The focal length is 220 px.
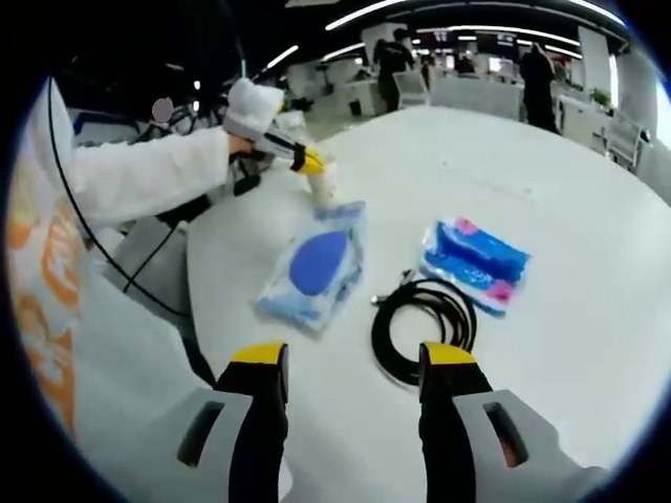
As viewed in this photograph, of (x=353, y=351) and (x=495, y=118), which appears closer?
(x=353, y=351)

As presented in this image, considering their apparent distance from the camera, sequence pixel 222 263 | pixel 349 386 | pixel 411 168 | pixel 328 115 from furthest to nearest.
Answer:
pixel 328 115, pixel 411 168, pixel 222 263, pixel 349 386

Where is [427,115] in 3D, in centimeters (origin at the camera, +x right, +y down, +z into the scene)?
(33.2, -54.0, 77.4)

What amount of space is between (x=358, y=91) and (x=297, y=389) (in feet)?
14.826

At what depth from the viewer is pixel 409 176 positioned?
0.435 meters

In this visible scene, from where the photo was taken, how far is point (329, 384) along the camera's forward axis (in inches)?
7.70

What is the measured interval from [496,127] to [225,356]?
953 millimetres

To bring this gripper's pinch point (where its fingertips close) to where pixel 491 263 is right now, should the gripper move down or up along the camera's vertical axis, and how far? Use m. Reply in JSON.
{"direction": "up", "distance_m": 0.034}

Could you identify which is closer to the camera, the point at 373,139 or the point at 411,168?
the point at 411,168

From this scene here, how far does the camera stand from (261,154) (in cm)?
28.3

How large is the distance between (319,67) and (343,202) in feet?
15.250

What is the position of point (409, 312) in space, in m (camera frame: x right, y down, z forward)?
(0.069, 0.076, 0.233)

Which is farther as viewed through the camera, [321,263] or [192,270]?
[192,270]

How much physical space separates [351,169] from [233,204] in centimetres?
35.4

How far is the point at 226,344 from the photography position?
0.254 meters

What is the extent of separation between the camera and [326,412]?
0.568 ft

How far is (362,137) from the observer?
695mm

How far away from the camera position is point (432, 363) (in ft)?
0.267

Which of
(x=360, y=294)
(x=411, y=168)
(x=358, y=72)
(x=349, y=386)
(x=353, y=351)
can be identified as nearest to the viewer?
(x=349, y=386)

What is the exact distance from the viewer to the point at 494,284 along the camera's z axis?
216 millimetres

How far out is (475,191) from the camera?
1.154 ft

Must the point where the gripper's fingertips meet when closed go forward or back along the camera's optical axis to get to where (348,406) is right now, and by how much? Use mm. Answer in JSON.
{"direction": "forward", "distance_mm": 47}

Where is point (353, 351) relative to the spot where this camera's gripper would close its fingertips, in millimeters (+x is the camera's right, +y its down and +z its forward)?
(-5, 58, 89)

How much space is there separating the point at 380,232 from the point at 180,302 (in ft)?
1.397

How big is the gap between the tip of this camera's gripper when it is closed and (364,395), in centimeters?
10.5

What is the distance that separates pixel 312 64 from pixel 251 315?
16.136ft

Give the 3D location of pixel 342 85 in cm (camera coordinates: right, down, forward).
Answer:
(-10.9, -317.0, 358.8)
